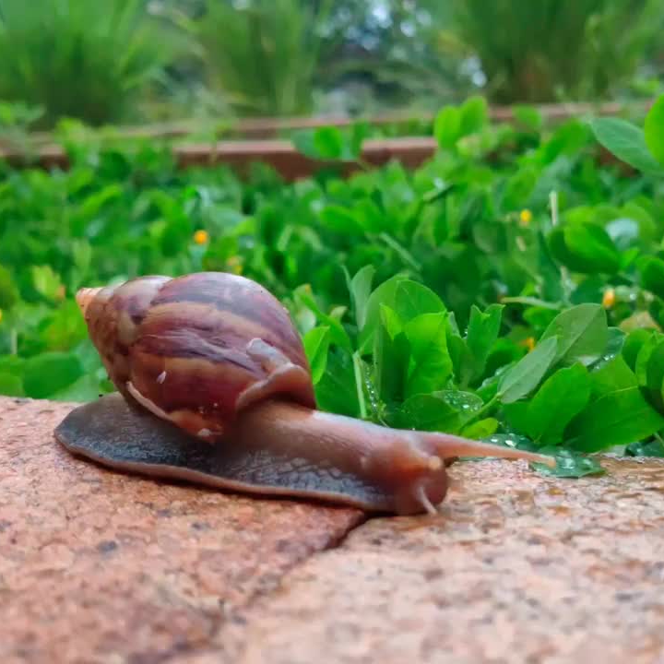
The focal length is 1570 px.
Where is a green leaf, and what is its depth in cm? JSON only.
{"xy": [614, 411], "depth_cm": 42.4}
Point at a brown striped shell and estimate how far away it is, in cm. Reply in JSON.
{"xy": [196, 348], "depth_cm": 40.5}
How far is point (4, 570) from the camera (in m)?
0.345
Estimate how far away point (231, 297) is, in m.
0.410
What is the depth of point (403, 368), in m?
0.435
